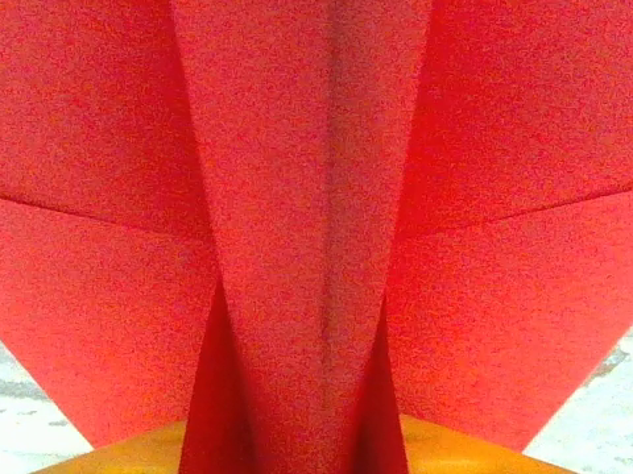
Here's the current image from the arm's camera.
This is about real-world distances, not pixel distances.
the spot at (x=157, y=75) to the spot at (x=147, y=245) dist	26 millimetres.
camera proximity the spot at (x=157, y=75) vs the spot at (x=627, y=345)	The spot at (x=157, y=75).
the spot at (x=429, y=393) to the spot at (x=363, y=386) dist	24 millimetres.
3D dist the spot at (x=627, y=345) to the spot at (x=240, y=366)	69 millimetres.
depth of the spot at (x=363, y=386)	71 millimetres.
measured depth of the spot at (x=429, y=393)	90 millimetres.
